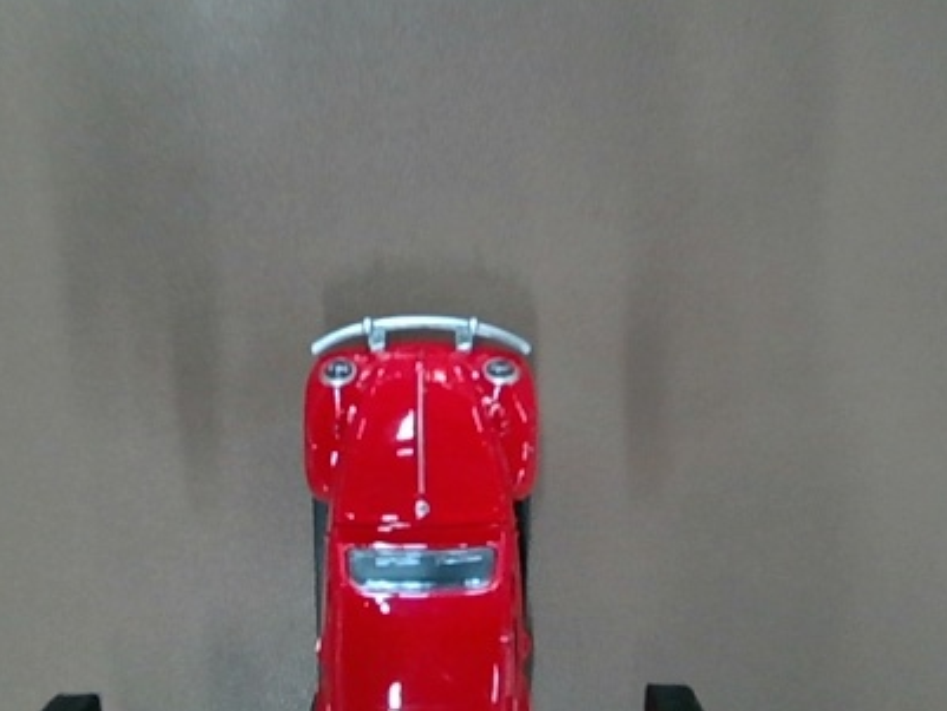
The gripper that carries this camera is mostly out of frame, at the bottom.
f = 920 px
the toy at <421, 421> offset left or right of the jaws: Right: 0.008 metres
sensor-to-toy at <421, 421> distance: 0.161 metres
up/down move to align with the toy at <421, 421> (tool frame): Up: 0.052 metres
